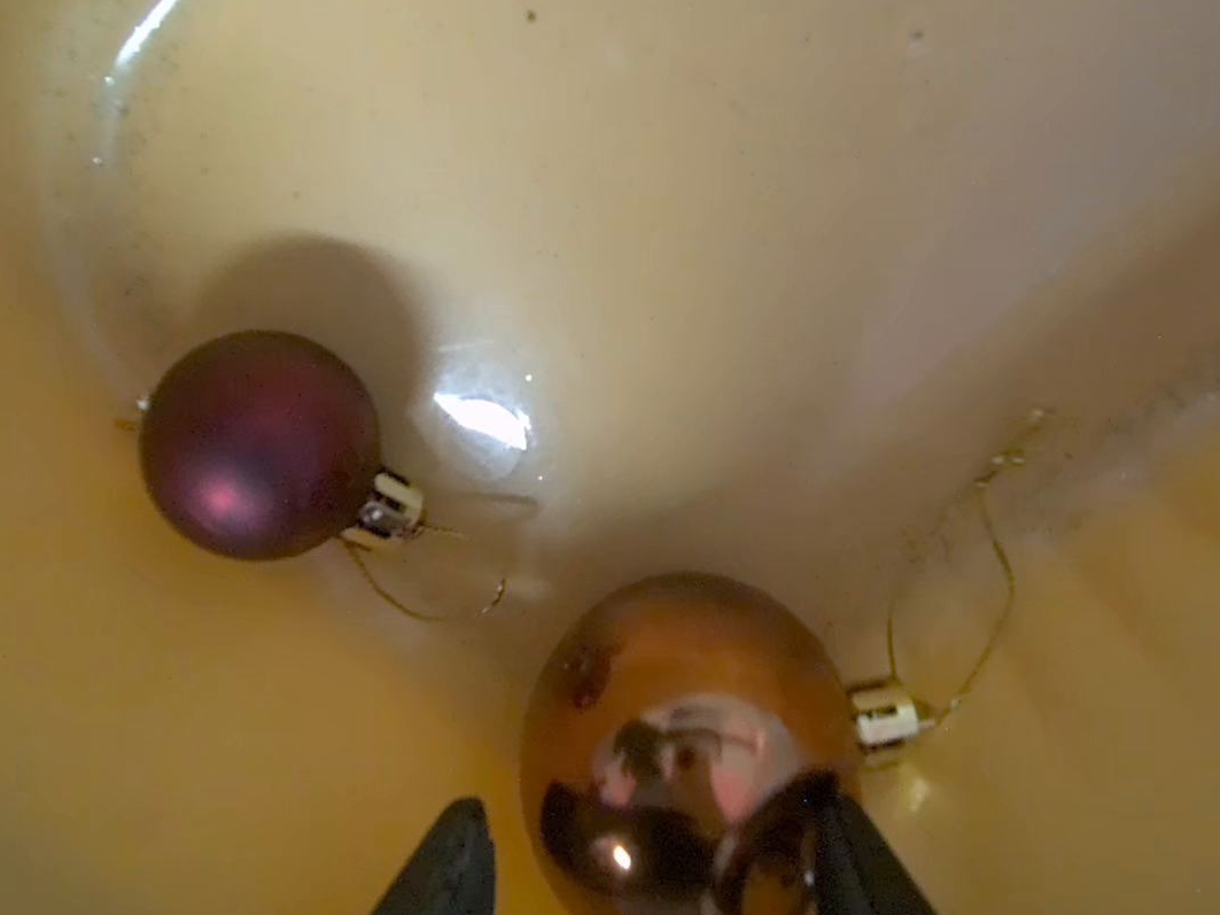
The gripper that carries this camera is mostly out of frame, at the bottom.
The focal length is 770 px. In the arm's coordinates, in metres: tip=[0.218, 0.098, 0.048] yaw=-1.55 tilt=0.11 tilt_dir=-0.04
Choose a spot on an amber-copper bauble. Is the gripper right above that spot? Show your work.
Amber-copper bauble: pixel (689, 727)
Going straight down, the gripper lands at: (665, 862)
Offset right in the picture: about 0.003 m
Offset up in the picture: about 0.016 m
Picture right, in the arm's axes = (cos(yaw), sin(yaw)) = (cos(-1.55), sin(-1.55)) = (0.021, -1.000)
Picture up, in the arm's axes = (-sin(yaw), cos(yaw)) = (1.000, 0.021)
Move = offset right * picture right + offset up * picture up = 0.003 * (0.021, -1.000) + 0.016 * (1.000, 0.021) = (0.016, -0.003) m
Target = tip + move = (0.218, 0.098) + (0.016, -0.003) = (0.234, 0.095) m
Distance to move = sqrt(0.016^2 + (-0.003)^2) = 0.016 m
Lined up (within 0.02 m)? 0.016 < 0.02, so yes
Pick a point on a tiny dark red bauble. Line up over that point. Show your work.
Tiny dark red bauble: pixel (259, 421)
Going straight down, the gripper lands at: (665, 862)
Offset right in the picture: about -0.057 m
Offset up in the picture: about 0.043 m
Picture right, in the arm's axes = (cos(yaw), sin(yaw)) = (cos(-1.55), sin(-1.55)) = (0.021, -1.000)
Picture up, in the arm's axes = (-sin(yaw), cos(yaw)) = (1.000, 0.021)
Move = offset right * picture right + offset up * picture up = -0.057 * (0.021, -1.000) + 0.043 * (1.000, 0.021) = (0.042, 0.058) m
Target = tip + move = (0.218, 0.098) + (0.042, 0.058) = (0.260, 0.156) m
Distance to move = sqrt(0.042^2 + 0.058^2) = 0.072 m
Lined up before the move (within 0.02 m)? 0.072 >= 0.02, so no
